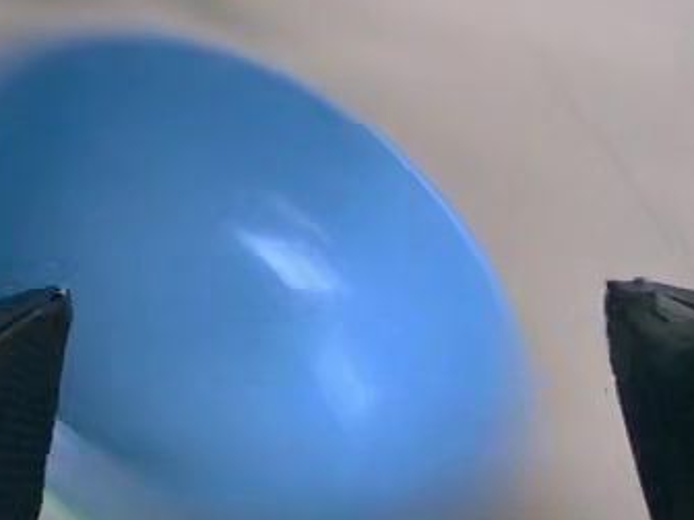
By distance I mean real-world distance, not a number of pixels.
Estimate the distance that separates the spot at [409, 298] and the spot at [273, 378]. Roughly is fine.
Around 41mm, point to point.
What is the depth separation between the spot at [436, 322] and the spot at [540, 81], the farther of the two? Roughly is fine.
202mm, approximately.
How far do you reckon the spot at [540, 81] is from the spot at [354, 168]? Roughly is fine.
About 214mm, straight-line.
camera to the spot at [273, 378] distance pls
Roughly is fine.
209mm from the camera.
